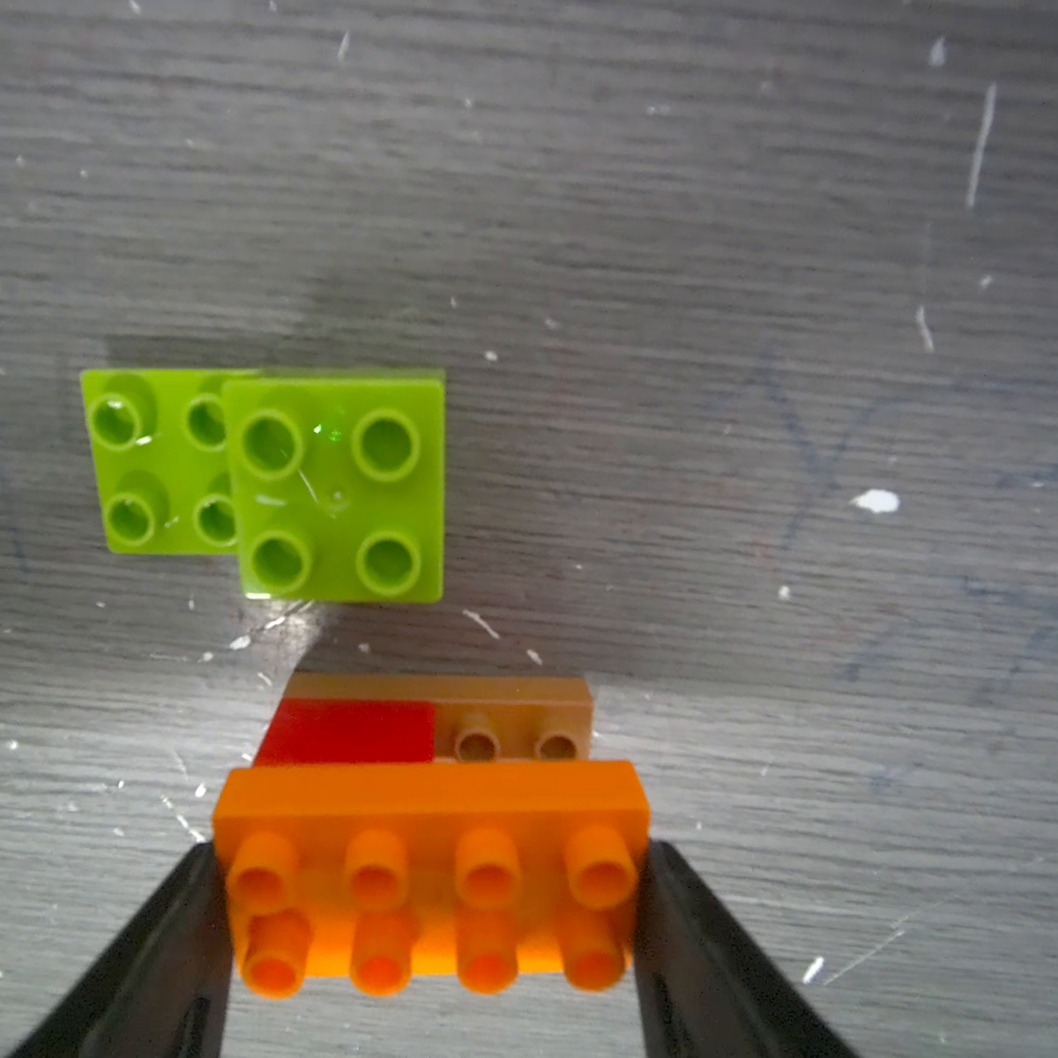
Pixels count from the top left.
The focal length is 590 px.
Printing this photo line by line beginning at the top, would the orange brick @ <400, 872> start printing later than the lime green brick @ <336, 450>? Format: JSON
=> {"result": "yes"}
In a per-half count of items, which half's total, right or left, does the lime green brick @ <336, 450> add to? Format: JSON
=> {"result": "left"}
